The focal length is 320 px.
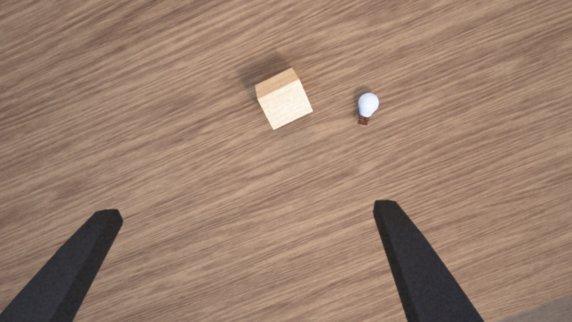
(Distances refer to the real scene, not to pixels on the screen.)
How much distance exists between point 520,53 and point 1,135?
1.898ft

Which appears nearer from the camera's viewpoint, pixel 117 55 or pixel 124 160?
pixel 117 55

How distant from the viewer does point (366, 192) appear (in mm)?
437

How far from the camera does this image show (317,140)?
38.6cm

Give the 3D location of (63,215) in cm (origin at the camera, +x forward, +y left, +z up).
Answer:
(38.7, 27.2, -6.6)

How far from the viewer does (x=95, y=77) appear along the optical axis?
31.4cm

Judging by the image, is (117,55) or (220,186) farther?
(220,186)

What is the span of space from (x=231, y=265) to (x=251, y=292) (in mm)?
70

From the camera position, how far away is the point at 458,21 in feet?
1.108

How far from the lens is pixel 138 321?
50.3cm

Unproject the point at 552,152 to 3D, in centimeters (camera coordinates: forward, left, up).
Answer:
(44.9, -37.9, 1.2)

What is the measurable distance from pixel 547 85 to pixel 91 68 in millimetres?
522

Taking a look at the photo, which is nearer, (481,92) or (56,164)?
(56,164)

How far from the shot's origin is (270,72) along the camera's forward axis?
33.6cm

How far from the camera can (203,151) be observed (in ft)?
1.217

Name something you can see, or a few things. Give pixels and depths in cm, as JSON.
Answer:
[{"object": "block", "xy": [282, 98], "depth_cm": 30.6}, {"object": "bulb", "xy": [366, 107], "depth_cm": 34.9}]

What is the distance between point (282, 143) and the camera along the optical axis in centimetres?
38.1

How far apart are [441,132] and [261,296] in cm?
36.8
